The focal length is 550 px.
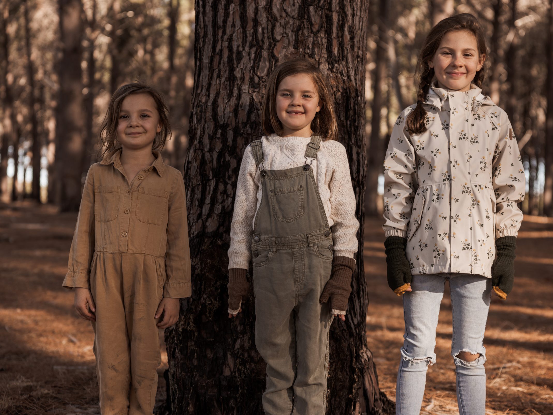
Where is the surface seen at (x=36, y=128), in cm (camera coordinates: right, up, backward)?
(-1422, 469, -3273)

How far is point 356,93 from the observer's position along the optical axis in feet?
10.7

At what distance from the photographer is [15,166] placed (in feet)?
115

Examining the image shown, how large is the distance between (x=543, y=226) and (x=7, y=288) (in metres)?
15.8

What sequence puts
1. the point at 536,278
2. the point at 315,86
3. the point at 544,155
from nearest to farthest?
the point at 315,86, the point at 536,278, the point at 544,155

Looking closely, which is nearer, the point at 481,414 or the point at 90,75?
the point at 481,414

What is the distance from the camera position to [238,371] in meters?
3.08

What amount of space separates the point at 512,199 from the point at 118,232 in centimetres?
197

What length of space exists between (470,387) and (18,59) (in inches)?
1532

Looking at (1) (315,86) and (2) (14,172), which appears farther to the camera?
(2) (14,172)

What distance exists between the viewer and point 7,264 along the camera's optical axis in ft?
30.9

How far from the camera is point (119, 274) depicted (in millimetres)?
2738

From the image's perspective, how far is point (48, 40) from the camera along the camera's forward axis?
32.8m

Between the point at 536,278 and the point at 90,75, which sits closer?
the point at 536,278

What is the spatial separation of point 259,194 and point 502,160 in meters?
1.24

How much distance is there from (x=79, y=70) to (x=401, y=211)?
16773mm

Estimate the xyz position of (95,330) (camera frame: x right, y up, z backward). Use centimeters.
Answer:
(-90, -61, -275)

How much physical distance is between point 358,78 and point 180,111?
2886 cm

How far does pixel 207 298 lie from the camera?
10.4ft

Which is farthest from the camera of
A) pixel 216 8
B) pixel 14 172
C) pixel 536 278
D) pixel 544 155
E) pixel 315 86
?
pixel 14 172

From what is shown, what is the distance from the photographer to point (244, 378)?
10.1 feet

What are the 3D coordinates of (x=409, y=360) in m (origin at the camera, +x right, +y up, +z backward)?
(0.66, -0.76, -2.72)

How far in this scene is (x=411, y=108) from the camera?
2888mm
